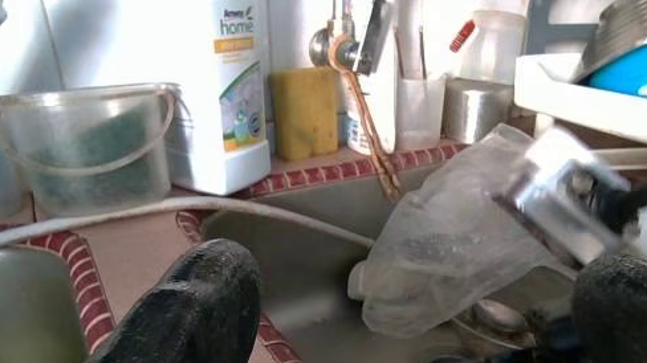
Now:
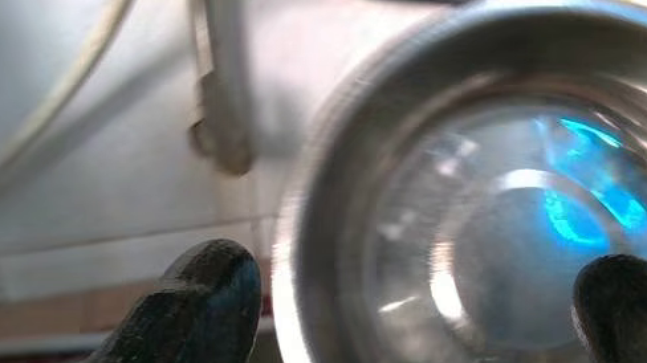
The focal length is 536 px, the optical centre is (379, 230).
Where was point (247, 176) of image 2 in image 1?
out of view
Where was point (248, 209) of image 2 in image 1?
out of view
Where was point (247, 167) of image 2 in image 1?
out of view
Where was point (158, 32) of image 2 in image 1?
out of view
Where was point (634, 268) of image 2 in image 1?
on the gripper
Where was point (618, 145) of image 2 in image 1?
out of view
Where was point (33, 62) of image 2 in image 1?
out of view
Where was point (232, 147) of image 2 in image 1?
out of view
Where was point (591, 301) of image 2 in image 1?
on the gripper
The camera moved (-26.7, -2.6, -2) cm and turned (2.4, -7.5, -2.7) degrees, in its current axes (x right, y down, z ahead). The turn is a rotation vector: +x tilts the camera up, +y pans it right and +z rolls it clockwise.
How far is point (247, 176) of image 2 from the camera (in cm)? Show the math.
Same point in image 1: out of view, so can't triangulate
Depth ≈ 43.3 cm
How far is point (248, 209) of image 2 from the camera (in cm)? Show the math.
Same point in image 1: out of view, so can't triangulate
Depth ≈ 44.3 cm
